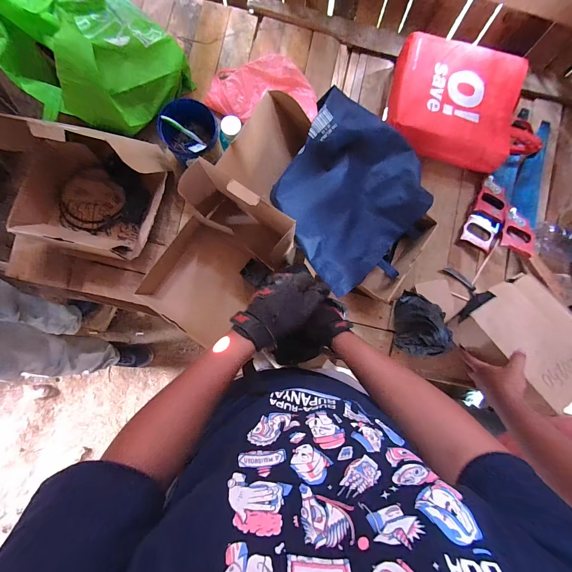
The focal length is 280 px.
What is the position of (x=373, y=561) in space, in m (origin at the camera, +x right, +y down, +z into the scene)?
(0.058, 0.183, 0.187)

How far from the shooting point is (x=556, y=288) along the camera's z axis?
2.583 feet

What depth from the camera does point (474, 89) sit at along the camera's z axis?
0.804 m

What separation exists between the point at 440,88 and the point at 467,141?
0.170m

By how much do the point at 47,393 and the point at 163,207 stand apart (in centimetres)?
120.4

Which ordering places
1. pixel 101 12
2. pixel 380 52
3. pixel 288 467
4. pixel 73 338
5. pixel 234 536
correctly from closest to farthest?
pixel 234 536, pixel 288 467, pixel 101 12, pixel 380 52, pixel 73 338

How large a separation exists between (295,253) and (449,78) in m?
0.662

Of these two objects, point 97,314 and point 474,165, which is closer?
point 474,165

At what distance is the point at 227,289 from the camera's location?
0.787 metres

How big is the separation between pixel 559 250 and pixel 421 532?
39.36 inches

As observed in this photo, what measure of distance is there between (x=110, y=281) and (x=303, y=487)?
79.3 centimetres

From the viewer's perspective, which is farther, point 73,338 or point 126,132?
point 73,338

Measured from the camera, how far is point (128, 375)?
137.8 cm

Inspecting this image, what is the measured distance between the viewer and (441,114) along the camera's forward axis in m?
0.801

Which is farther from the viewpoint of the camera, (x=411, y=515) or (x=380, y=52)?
(x=380, y=52)

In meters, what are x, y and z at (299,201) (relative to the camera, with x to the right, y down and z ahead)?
(0.032, -0.202, 0.669)

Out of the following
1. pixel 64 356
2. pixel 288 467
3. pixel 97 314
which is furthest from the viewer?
pixel 97 314

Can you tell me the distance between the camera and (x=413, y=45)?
79.3cm

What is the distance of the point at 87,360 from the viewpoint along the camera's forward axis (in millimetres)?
1098

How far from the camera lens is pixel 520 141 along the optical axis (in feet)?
2.887

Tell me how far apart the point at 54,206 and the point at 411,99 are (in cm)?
103.5

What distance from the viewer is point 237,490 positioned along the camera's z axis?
0.750 feet

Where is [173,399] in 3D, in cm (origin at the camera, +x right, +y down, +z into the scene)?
(-15.0, 15.1, 37.5)
